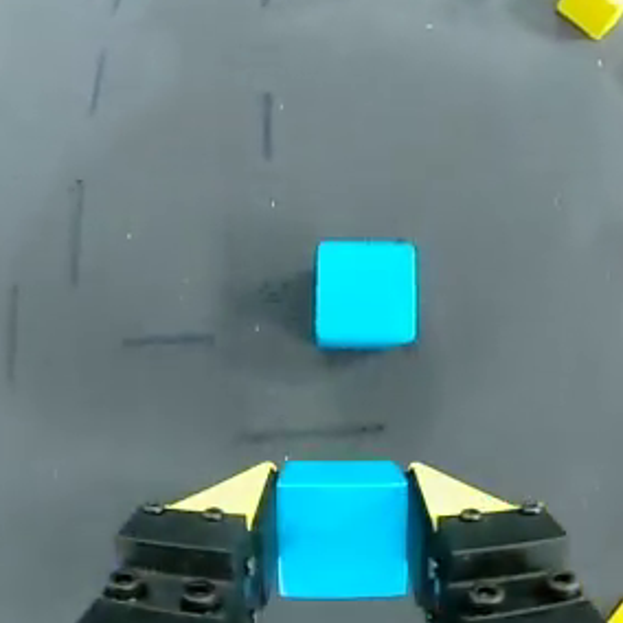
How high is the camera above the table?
16.7 centimetres.

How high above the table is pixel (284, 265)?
0.0 centimetres.

